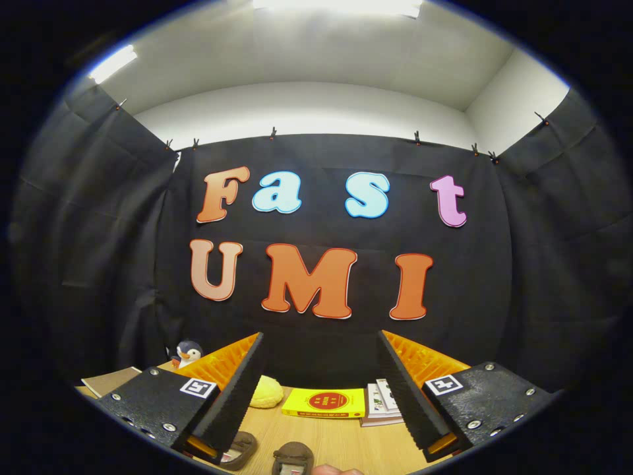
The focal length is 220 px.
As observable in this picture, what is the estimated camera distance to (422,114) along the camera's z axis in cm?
167.3

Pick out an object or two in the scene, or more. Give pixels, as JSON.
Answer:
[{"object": "table", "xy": [349, 441]}]

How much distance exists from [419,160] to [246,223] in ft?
3.000

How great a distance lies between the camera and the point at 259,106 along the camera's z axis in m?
1.633

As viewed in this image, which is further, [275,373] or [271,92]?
[271,92]

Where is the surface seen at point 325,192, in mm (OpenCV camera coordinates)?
(39, -232, 948)

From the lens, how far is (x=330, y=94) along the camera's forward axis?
1729 mm

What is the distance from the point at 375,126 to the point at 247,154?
116.9cm

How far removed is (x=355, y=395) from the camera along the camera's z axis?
54.3cm

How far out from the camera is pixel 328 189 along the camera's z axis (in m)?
0.951

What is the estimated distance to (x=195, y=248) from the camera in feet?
3.224

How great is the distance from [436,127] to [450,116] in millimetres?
422

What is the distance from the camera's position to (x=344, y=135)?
3.406ft

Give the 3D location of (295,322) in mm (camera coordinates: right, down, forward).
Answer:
(-87, 396, 814)

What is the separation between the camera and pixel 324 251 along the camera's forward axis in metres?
0.873

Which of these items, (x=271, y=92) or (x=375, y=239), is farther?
(x=271, y=92)

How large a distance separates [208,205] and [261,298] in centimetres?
62.3
